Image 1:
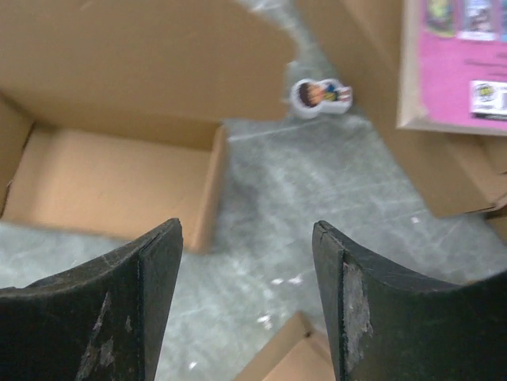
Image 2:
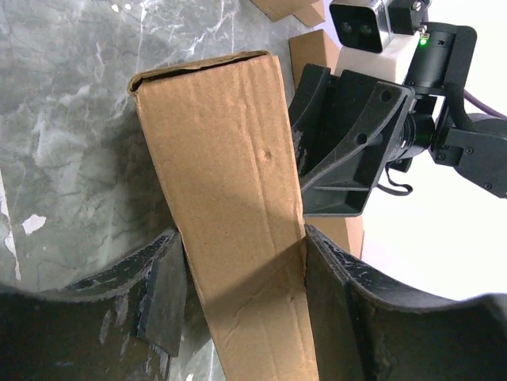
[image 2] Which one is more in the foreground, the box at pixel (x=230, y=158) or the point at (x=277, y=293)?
the box at pixel (x=230, y=158)

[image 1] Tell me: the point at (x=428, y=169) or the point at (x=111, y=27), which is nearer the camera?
the point at (x=111, y=27)

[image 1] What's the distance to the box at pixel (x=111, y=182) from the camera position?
10.6 inches

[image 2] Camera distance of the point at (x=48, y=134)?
5.1 inches

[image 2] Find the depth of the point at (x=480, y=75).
22.2 inches

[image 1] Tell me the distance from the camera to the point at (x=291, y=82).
11.2 inches

